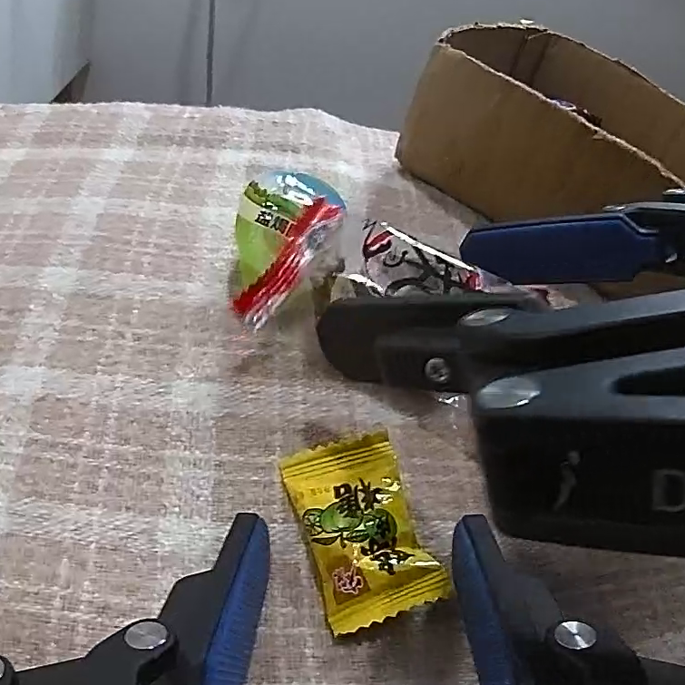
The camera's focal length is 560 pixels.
Work out how far the small yellow foil snack packet is from the camera's viewpoint. [millimeters] Leave out the unit.
126
Do you know how wide the small yellow foil snack packet is? [millimeters] Leave out the unit.
24
Distance from the cardboard box seen at [485, 132] to the small yellow foil snack packet seen at [349, 494]? [millimeters] Leave out the unit.
148
